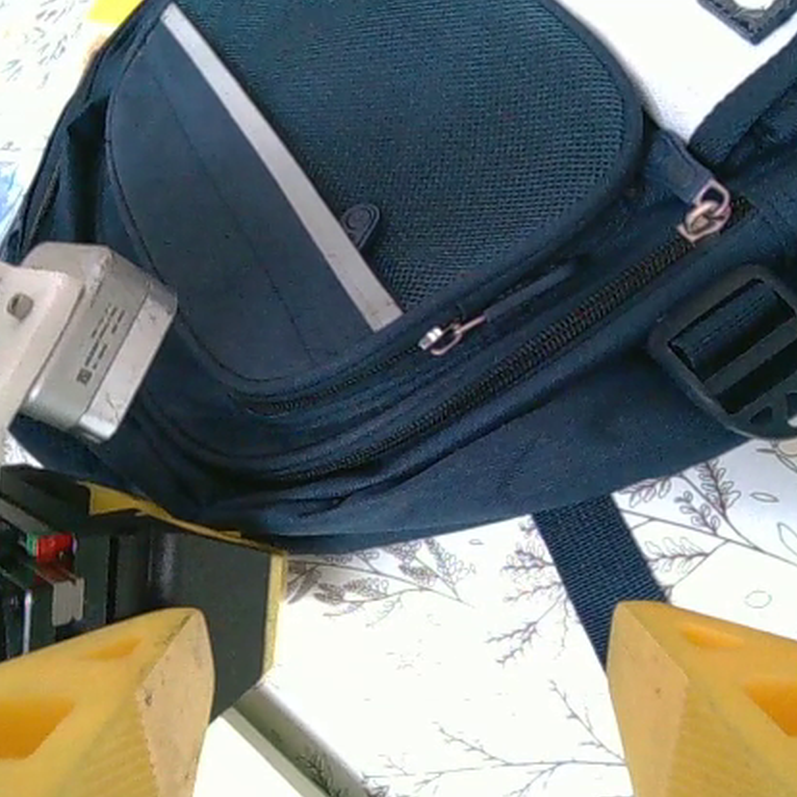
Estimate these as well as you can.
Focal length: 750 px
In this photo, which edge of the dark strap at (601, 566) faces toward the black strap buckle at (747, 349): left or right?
Right.
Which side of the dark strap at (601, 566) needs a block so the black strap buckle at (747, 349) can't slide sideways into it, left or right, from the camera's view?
Right.
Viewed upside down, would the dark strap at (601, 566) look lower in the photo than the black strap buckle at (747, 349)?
No.
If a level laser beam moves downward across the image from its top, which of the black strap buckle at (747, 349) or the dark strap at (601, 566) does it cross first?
The black strap buckle.
